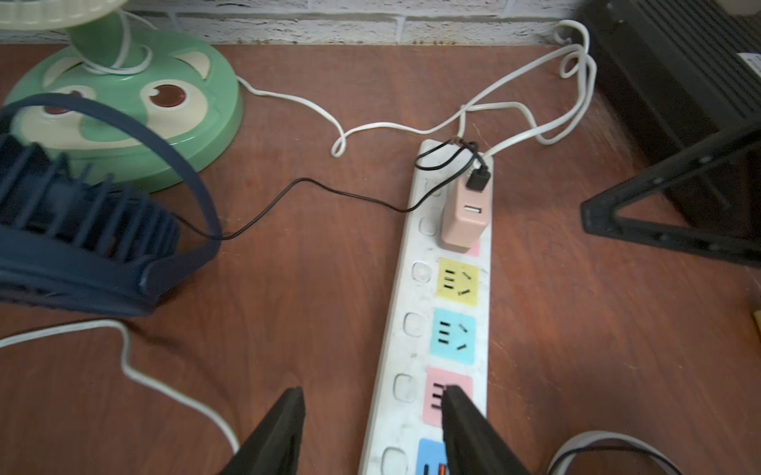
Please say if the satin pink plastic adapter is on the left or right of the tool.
Right
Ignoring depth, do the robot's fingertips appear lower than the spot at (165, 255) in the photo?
Yes
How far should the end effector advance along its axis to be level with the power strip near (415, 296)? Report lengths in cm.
10.6 cm
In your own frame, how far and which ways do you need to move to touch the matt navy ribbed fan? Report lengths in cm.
15.2 cm left, 2.3 cm up and 5.9 cm forward
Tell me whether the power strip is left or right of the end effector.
Right
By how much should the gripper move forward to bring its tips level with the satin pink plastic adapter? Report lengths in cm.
11.4 cm
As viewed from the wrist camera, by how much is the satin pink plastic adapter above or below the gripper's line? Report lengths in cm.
1.3 cm up
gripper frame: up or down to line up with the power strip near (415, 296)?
Down
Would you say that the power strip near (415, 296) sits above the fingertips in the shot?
Yes
